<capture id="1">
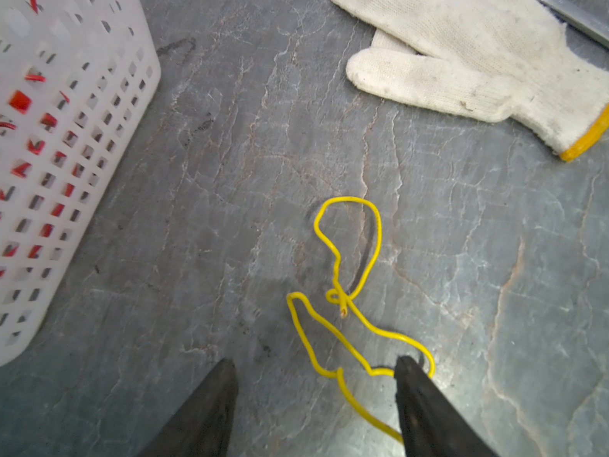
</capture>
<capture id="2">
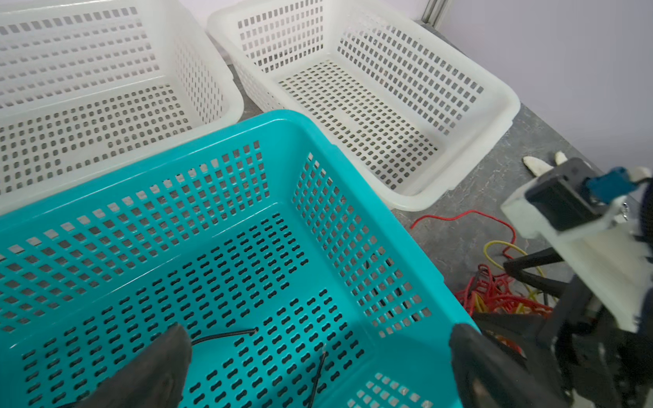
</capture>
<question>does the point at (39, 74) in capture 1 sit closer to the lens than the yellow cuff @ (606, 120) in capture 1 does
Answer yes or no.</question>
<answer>Yes</answer>
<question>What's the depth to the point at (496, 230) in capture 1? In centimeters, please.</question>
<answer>Around 15.2 cm</answer>
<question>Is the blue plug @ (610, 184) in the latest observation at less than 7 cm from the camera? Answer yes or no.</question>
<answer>No</answer>
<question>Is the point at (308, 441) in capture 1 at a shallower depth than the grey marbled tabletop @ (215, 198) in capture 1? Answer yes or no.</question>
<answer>Yes</answer>
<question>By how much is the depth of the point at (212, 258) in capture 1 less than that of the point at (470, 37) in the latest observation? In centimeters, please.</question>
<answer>46.0 cm</answer>
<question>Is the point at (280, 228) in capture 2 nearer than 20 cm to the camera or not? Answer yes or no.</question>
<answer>No</answer>
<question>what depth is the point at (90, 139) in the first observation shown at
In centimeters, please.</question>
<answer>Around 14.1 cm</answer>
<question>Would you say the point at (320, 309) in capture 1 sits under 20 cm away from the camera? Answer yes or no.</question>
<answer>Yes</answer>
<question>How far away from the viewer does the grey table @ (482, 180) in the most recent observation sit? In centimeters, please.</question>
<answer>Around 41.1 cm</answer>
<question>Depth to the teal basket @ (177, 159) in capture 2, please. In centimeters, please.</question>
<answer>Around 21.3 cm</answer>
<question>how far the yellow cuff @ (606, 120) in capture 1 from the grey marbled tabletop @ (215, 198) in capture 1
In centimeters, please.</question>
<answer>Around 24.6 cm</answer>
